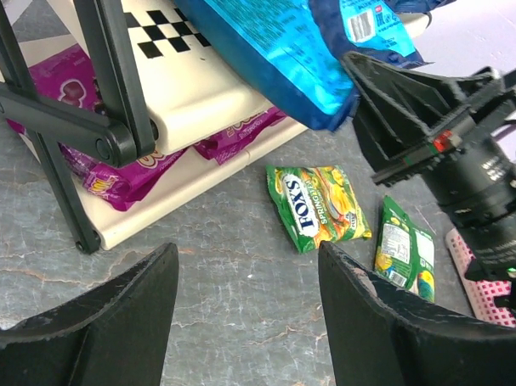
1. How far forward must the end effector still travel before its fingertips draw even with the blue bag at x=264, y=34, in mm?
I'd say 154 mm.
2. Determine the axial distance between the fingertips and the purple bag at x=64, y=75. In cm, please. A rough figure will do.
Estimated 24 cm.
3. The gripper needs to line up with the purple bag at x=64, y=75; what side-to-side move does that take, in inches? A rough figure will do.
7 in left or so.
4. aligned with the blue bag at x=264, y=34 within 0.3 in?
No.
